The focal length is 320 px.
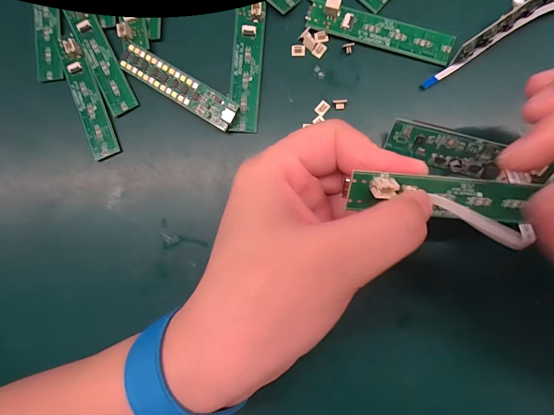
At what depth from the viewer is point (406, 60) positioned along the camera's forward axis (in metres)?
0.185

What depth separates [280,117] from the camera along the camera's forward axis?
0.192 m

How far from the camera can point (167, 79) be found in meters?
0.192

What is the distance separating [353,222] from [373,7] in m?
0.149

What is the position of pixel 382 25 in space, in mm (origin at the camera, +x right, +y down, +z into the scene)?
(61, -105, 185)

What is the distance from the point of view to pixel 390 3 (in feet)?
0.614

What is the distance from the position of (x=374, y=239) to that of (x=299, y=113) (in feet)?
0.360

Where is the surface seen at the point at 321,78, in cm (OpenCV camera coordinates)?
(2.7, -7.7, 19.1)

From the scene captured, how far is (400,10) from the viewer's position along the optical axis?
18.6 cm

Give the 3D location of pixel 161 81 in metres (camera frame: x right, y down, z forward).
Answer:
(-0.069, -0.076, 0.193)

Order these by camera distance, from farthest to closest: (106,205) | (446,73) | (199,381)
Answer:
(106,205)
(446,73)
(199,381)

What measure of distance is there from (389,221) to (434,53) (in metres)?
0.128

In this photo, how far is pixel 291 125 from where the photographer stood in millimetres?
191

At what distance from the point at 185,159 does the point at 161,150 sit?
0.054ft

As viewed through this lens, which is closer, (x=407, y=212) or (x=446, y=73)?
(x=407, y=212)

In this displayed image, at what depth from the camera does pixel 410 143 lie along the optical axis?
176mm

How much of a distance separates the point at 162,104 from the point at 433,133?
158 millimetres

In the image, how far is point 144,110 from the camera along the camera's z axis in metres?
0.201

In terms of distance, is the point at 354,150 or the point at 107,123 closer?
the point at 354,150

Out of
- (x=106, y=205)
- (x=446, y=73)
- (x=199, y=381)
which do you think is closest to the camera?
(x=199, y=381)

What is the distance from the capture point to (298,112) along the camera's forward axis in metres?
0.191

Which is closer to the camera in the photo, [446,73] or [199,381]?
[199,381]

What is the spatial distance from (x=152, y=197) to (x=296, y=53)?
124mm
